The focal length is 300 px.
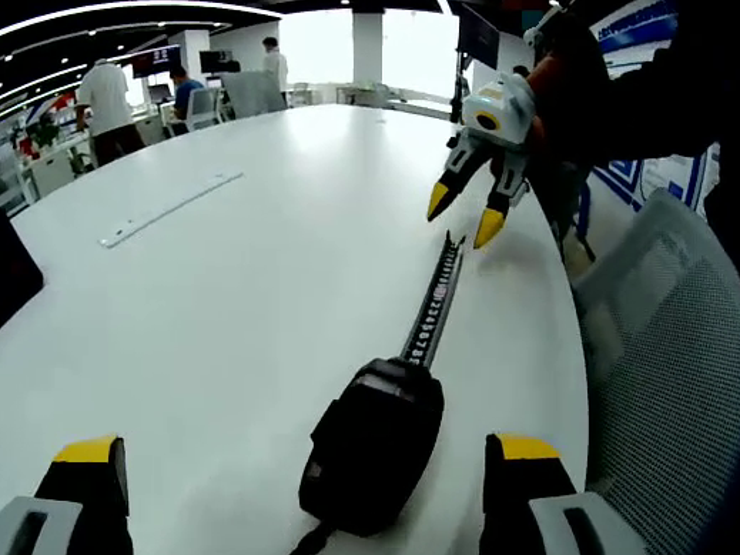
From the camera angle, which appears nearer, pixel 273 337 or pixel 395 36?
pixel 273 337

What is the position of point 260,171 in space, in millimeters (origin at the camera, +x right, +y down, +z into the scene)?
(-200, -202, 517)

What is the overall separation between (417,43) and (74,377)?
19.648 feet

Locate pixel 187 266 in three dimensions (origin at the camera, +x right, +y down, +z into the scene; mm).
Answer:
(-195, -14, 283)

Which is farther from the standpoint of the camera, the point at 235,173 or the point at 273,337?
the point at 235,173

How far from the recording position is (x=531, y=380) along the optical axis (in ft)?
0.737

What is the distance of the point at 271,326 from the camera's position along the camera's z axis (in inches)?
9.33

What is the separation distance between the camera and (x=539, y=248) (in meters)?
0.408

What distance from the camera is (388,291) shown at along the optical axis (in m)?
0.289

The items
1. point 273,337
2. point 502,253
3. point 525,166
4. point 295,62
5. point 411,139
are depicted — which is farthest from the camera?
point 295,62

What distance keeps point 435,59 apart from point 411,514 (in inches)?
230.72

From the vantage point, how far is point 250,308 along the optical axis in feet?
0.814

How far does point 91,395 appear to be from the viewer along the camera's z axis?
5.75 inches

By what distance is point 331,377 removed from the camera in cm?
20.7

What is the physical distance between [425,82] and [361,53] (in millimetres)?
1328

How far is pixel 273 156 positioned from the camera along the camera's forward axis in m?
0.606

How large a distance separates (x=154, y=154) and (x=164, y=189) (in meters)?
0.351

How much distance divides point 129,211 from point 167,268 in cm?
22.4

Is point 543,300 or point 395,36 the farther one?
point 395,36

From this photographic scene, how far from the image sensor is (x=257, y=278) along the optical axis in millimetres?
280

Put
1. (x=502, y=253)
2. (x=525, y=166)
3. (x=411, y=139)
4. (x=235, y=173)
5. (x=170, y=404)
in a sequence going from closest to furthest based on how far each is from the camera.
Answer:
(x=170, y=404) < (x=525, y=166) < (x=502, y=253) < (x=235, y=173) < (x=411, y=139)

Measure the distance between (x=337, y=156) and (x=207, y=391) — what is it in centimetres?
57.1

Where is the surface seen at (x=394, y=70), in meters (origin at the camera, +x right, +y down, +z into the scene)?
(0.606, -3.785, 4.622)
